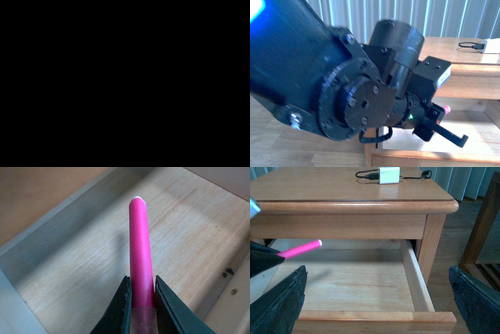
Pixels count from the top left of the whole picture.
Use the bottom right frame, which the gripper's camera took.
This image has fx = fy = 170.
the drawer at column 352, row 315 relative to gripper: left 19 mm, down 143 mm, forward 68 mm
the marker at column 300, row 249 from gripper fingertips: 249 mm
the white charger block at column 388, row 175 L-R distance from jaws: right 55 mm
